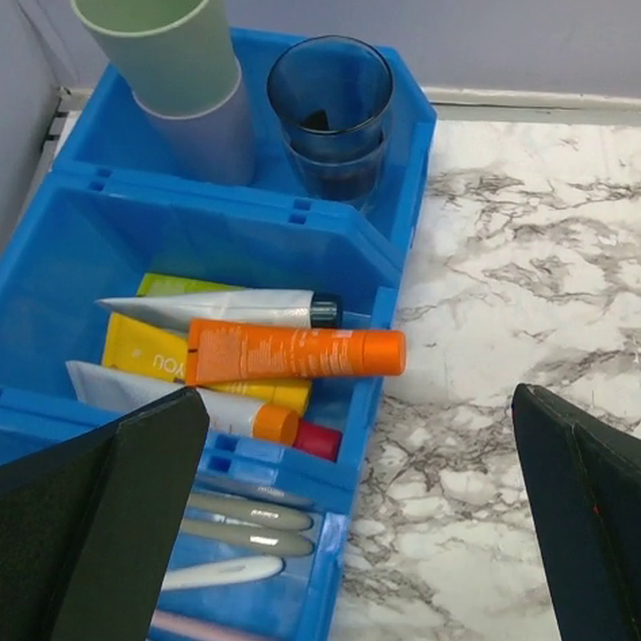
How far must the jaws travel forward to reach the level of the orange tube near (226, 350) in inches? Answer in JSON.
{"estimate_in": 5.3}
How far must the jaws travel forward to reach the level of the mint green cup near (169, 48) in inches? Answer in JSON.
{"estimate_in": 9.9}
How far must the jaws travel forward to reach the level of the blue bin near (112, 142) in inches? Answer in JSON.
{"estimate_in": 10.4}
